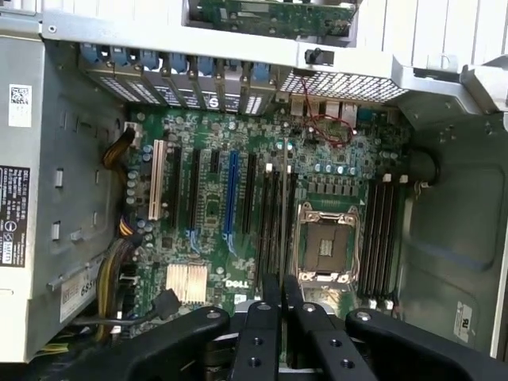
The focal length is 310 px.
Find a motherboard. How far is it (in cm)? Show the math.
Position in the image: (236, 198)
Edge pixels: (125, 211), (364, 211)
Size in pixels = 364 - 125 = 239 px
Real size ≈ 27.3 cm
Depth = focal length * real size / size in pixels = 310 * 27.3 / 239 = 35.4 cm
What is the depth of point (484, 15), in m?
0.39
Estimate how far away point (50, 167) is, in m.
0.21
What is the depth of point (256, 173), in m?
0.35
